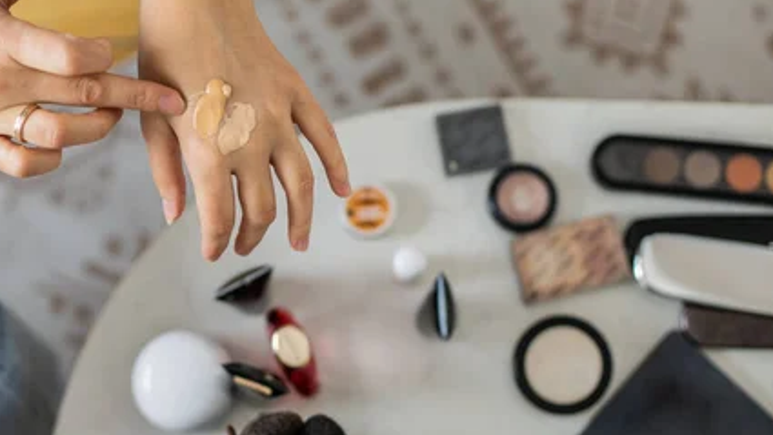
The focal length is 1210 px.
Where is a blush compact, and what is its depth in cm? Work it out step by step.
Position in the image: (562, 364)
Endpoints: (535, 324), (592, 404)
Apparent span = sqrt((592 - 535)^2 + (404 - 324)^2) = 98 px
Actual span: about 7.3 cm
Distance = focal length * actual span / apparent span = 1210 * 7.3 / 98 = 90.1 cm
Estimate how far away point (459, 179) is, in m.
0.953
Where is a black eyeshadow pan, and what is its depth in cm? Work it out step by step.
Position in the image: (473, 141)
Endpoints: (441, 146), (506, 133)
Apparent span = sqrt((506 - 441)^2 + (146 - 133)^2) = 66 px
Actual span: about 5.2 cm
Distance = focal length * actual span / apparent span = 1210 * 5.2 / 66 = 95.3 cm
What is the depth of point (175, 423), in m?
0.892
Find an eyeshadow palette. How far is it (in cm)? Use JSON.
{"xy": [699, 170], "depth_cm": 93.5}
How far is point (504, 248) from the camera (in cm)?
93.9
